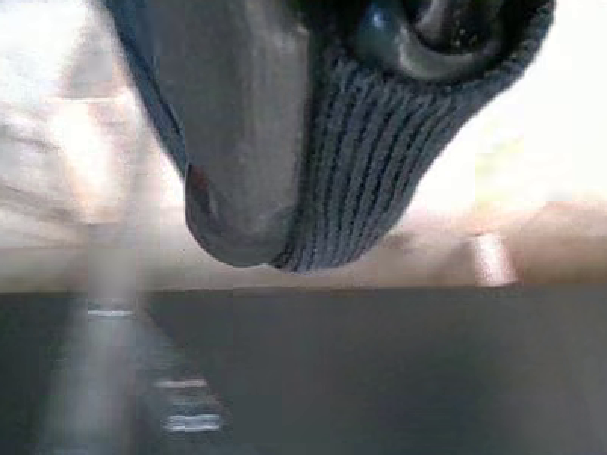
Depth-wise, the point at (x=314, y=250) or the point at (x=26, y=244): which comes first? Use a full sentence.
Between the point at (x=314, y=250) and the point at (x=26, y=244), the one that comes first in depth is the point at (x=314, y=250).
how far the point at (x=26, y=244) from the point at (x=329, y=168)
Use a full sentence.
The distance from the point at (x=26, y=244) to the point at (x=329, y=168) is 939 millimetres.
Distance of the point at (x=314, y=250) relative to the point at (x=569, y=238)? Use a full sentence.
The vector from the point at (x=569, y=238) to the point at (x=314, y=250) has a length of 1054 millimetres.
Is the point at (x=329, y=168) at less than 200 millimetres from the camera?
Yes.
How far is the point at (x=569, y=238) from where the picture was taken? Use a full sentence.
From the lens, the point at (x=569, y=238) is about 1038 millimetres away.
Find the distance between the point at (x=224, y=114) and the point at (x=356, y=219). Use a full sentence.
Between the point at (x=224, y=114) and the point at (x=356, y=219), the distance is 20 millimetres.
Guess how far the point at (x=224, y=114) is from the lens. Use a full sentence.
Seen from the camera, the point at (x=224, y=114) lies at a depth of 74 millimetres.
